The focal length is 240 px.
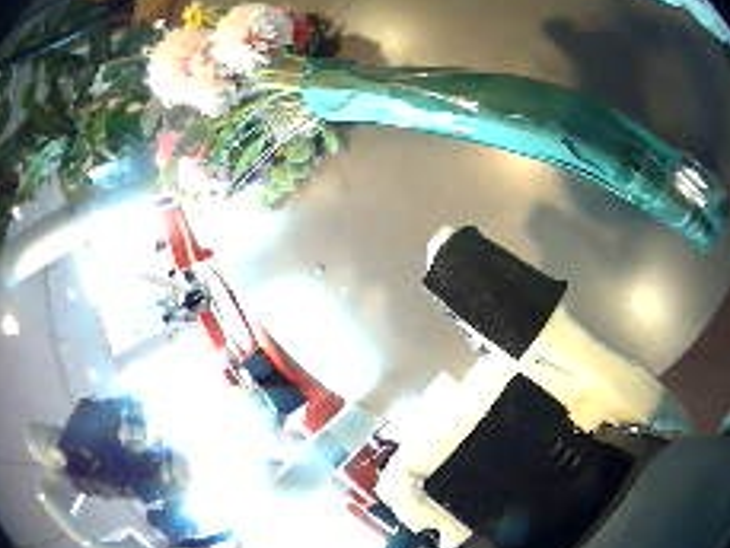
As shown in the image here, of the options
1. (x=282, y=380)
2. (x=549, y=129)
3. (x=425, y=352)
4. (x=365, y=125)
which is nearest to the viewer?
(x=549, y=129)

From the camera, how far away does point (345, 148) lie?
0.202 metres

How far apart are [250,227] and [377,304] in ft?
0.922

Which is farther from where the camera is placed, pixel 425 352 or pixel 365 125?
pixel 425 352

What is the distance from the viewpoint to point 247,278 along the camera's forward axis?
51.5 centimetres

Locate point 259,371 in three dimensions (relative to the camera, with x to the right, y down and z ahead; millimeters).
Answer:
(-535, 490, 1110)

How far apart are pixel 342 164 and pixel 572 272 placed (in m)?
0.203

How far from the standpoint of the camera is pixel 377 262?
234 millimetres

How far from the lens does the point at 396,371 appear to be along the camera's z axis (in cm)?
28.4

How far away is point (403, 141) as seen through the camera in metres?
0.167

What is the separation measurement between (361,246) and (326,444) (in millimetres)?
422

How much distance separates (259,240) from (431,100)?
1.170ft

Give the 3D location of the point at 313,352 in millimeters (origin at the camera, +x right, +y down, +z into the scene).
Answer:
(-95, 144, 428)

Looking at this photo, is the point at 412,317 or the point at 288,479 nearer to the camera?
the point at 412,317

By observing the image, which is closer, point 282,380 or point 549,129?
point 549,129

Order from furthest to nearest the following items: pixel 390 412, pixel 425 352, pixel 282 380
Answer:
1. pixel 282 380
2. pixel 390 412
3. pixel 425 352

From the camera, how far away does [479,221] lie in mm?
155

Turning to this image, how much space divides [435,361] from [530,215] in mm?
168

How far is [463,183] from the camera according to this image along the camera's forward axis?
0.151 m

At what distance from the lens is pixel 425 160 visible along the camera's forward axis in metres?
0.162

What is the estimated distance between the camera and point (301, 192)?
0.875 feet

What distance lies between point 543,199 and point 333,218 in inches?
7.53

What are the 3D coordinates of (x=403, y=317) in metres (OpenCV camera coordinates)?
(0.039, 0.044, 0.240)
